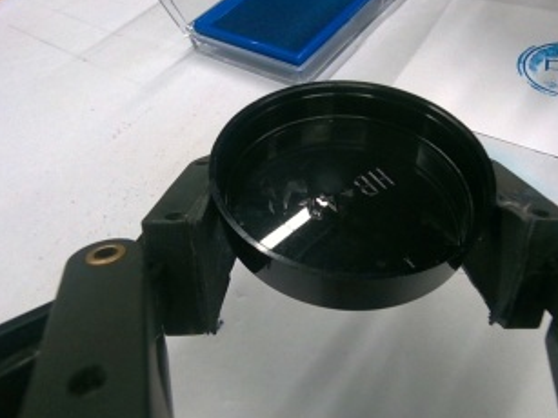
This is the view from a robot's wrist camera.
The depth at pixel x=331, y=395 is 4.9 inches.
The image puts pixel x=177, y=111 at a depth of 8.8 inches.
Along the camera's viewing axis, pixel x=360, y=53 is 8.7 inches out.
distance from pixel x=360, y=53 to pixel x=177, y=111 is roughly 4.3 inches
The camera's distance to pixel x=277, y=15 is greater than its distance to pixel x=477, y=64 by 1.5 inches.
